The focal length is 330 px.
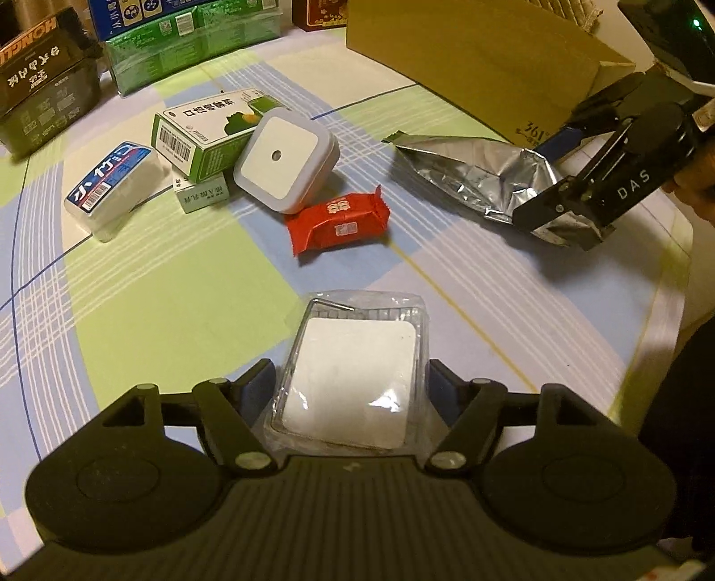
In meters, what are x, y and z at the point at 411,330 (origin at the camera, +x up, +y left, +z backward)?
(-0.023, -0.027, -0.149)

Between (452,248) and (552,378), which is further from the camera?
(452,248)

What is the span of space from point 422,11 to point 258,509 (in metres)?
0.412

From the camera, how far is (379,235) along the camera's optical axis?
0.230 metres

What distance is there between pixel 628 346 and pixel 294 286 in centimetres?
25.8

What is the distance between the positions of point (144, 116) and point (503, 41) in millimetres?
398

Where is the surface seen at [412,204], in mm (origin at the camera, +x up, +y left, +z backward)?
(57, -46, -248)

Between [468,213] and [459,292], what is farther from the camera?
[468,213]

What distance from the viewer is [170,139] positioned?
190 millimetres

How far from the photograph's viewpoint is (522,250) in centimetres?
23.1

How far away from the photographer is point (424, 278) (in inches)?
8.41

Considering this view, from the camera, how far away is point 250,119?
0.225 m

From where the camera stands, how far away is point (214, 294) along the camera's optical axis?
0.199m

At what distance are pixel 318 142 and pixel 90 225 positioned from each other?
0.623ft

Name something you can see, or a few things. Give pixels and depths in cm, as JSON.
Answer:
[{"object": "green carton", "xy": [209, 130], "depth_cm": 19.7}, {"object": "white night light", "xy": [285, 157], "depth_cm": 21.3}, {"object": "red sachet", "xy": [340, 221], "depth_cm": 20.4}]

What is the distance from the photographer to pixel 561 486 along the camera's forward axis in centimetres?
4.4

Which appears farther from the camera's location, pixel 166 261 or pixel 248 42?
pixel 248 42

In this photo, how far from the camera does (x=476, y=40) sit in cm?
25.0
